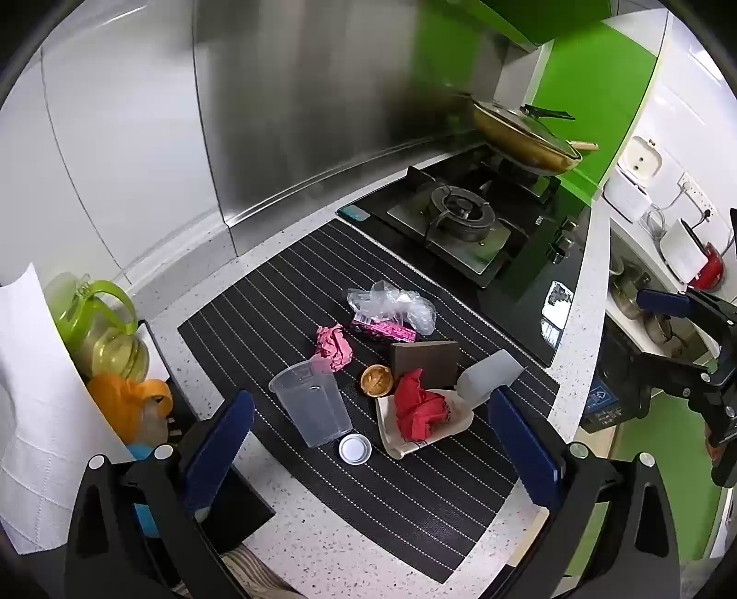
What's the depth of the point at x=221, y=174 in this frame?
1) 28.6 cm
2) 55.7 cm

1)

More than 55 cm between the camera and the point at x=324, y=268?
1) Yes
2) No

2)

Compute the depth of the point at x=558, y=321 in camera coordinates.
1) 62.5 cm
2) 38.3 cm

2)

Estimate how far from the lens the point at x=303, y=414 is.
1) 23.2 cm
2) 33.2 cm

1)

